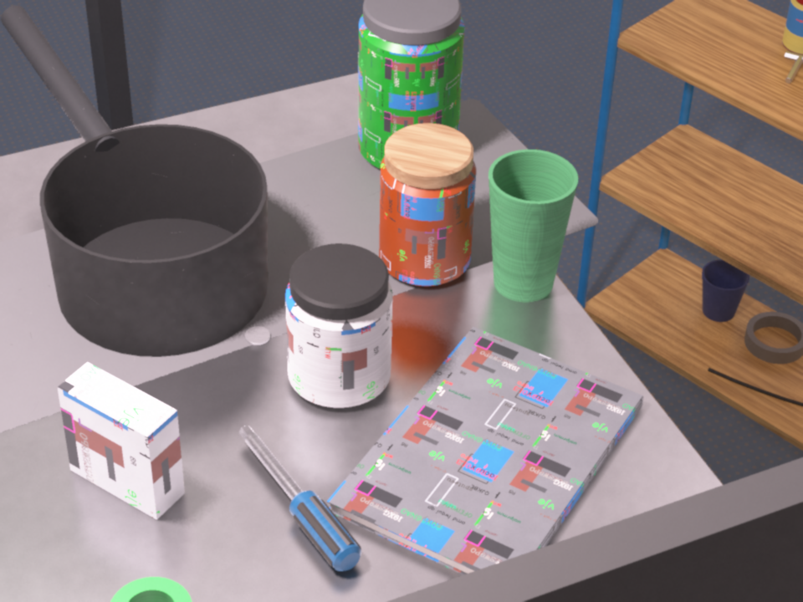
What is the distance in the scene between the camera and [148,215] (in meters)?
1.380

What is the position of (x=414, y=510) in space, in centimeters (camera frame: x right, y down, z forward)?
(0.9, 14.3, 114.5)

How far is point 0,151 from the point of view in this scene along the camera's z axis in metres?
3.017

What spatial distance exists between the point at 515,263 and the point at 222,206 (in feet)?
0.812

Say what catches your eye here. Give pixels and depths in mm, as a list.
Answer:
- cup (529, 222): 1260 mm
- jar (427, 204): 1272 mm

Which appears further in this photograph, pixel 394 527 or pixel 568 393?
pixel 568 393

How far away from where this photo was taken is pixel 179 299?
1231mm

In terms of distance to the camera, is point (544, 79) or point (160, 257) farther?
point (544, 79)

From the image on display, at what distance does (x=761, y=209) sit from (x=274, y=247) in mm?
1308

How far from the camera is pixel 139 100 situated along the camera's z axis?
314.5cm

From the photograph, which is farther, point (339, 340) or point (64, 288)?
point (64, 288)

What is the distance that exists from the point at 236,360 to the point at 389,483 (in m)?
0.175

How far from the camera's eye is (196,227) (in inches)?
54.19

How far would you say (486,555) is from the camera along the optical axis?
1.116 meters

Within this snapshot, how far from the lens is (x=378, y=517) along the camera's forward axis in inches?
44.86

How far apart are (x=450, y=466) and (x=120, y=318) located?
271 millimetres

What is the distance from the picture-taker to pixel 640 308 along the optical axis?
2.717m

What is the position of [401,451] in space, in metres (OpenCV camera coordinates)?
(0.000, 0.106, 1.186)
